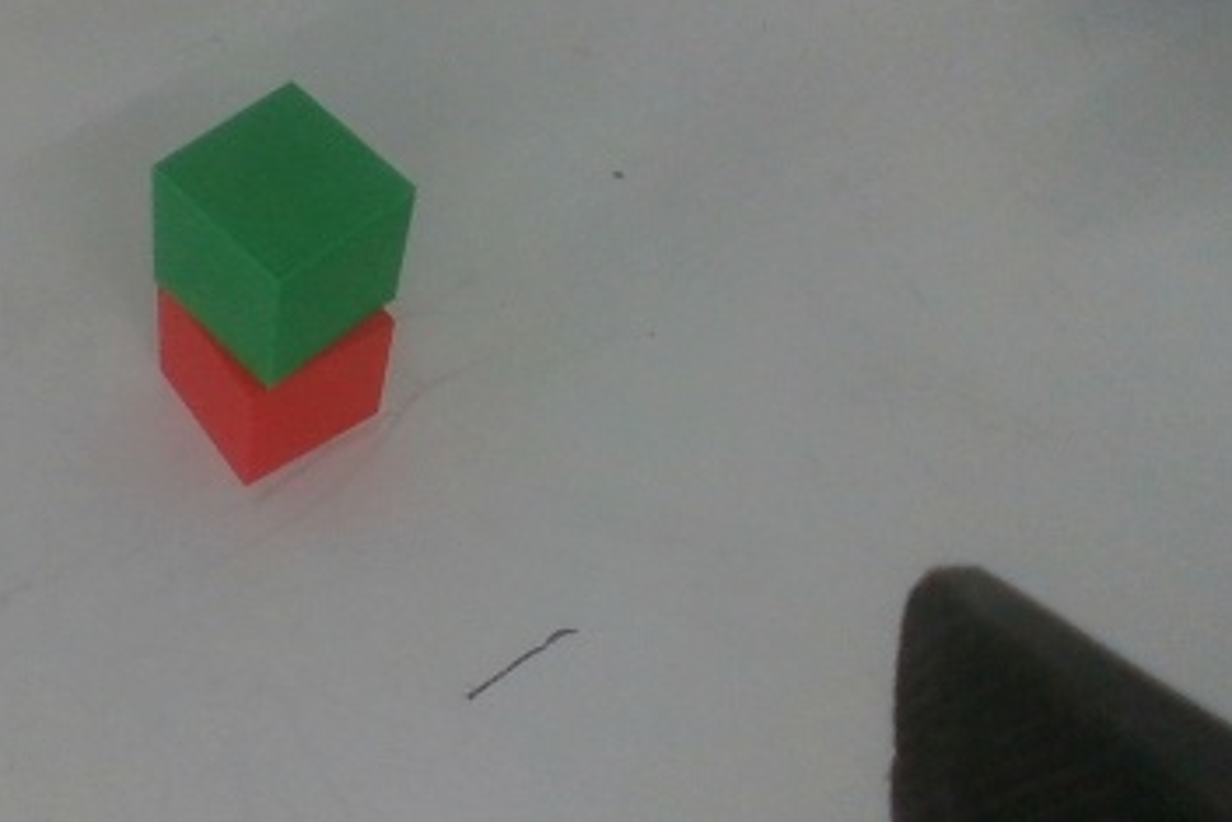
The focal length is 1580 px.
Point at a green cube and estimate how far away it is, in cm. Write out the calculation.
Location: (281, 201)
Edge pixels: (193, 142), (367, 316)
Size in the image = √((367 − 193)² + (316 − 142)²) = 246 px
True size ≈ 6.9 cm
Depth = focal length × true size / size in the image = 1580 × 6.9 / 246 = 44.3 cm
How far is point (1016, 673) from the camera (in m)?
0.10
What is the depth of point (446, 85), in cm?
59.4
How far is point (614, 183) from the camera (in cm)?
56.9
